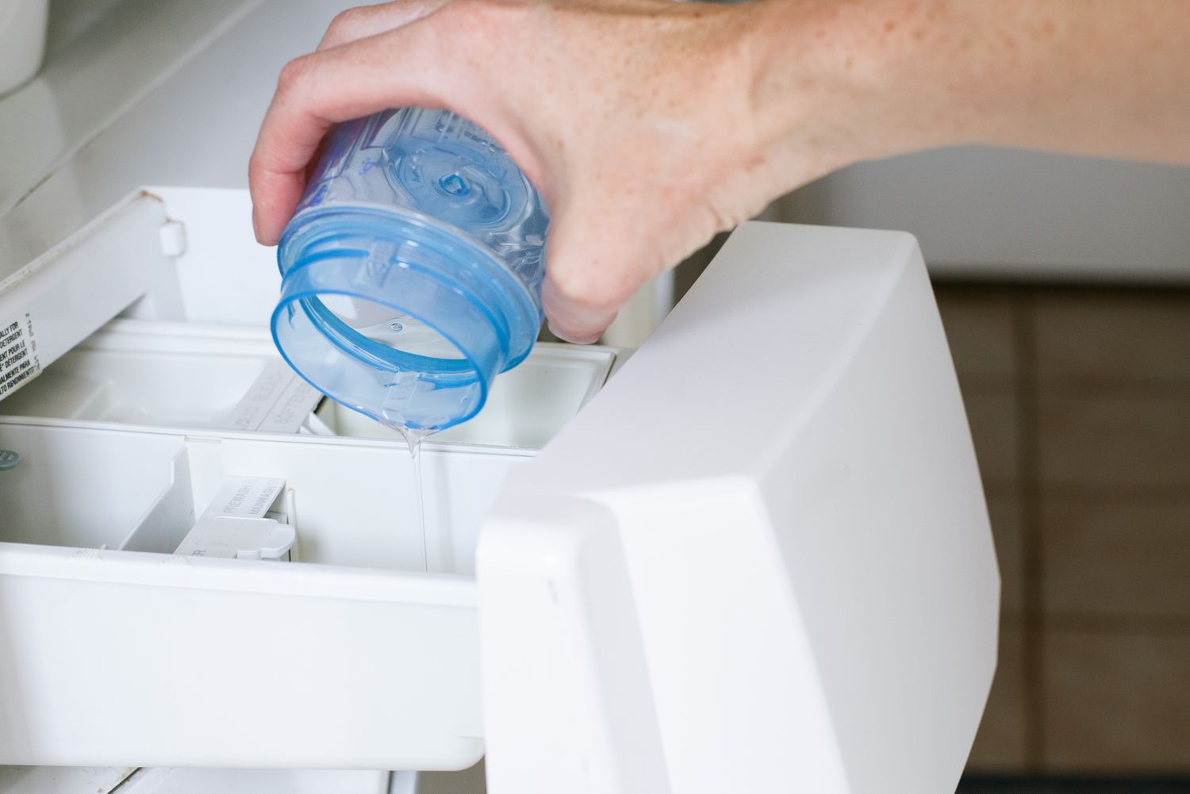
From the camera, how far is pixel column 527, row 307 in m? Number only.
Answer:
0.574
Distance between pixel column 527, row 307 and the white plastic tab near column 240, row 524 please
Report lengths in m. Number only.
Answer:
0.125
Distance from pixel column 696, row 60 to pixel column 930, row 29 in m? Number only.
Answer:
0.066
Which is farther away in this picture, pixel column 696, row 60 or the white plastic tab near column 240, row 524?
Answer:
white plastic tab near column 240, row 524
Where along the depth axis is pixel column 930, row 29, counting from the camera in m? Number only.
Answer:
0.491
